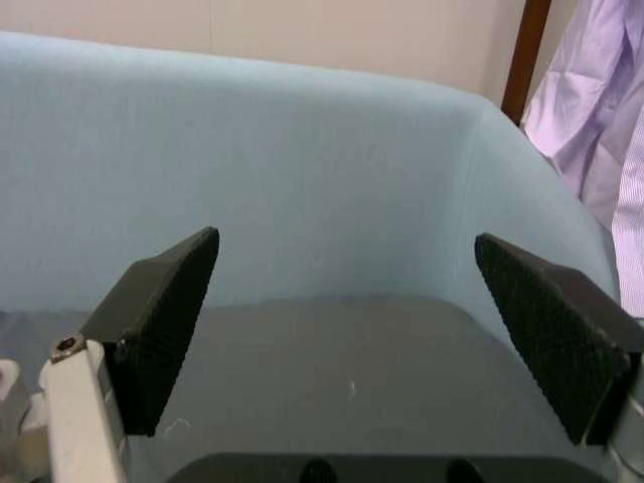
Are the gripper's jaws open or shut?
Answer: Open
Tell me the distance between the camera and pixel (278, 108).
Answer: ~61.6 cm
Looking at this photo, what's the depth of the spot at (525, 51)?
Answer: ~71.0 cm
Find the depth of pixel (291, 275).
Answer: ~73.3 cm
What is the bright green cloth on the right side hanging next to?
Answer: The cloth on the right is pale purple, not bright green, and it hangs next to a brown post.
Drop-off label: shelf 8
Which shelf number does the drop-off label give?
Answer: The drop-off label gives shelf 8.
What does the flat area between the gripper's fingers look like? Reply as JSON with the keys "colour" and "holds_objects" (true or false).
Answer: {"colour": "grey", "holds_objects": false}
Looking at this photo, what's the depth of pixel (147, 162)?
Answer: ~58.8 cm
